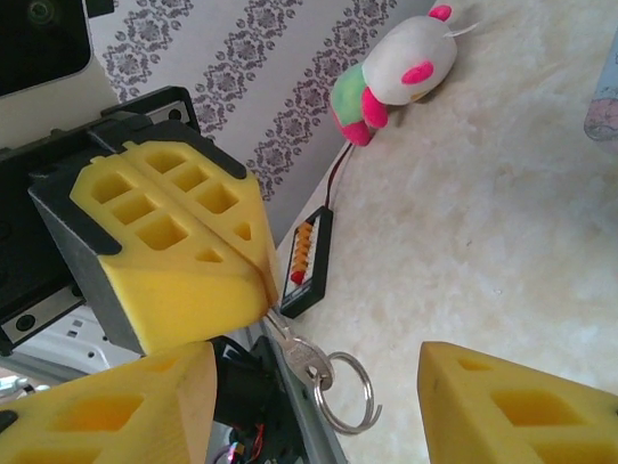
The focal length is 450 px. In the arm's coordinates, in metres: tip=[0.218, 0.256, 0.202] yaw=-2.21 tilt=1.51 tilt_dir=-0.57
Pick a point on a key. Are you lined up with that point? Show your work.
Key: pixel (294, 350)
Going straight down, the gripper lands: below the picture
Offset right in the picture ≈ -0.018 m
Offset up in the picture ≈ 0.018 m
Picture right, in the arm's axes = (cos(yaw), sin(yaw)) = (cos(-2.21), sin(-2.21)) = (-0.597, -0.803)
Picture up, in the arm's axes = (-sin(yaw), cos(yaw)) = (0.803, -0.597)
Move = offset right × picture right + offset up × picture up = -0.018 × (-0.597, -0.803) + 0.018 × (0.803, -0.597) = (0.025, 0.004) m
Target = tip + move = (0.218, 0.256) + (0.025, 0.004) = (0.243, 0.260) m
Length of the move = √(0.025² + 0.004²) = 0.025 m
Lined up (within 0.02 m)? 0.025 ≥ 0.02, so no
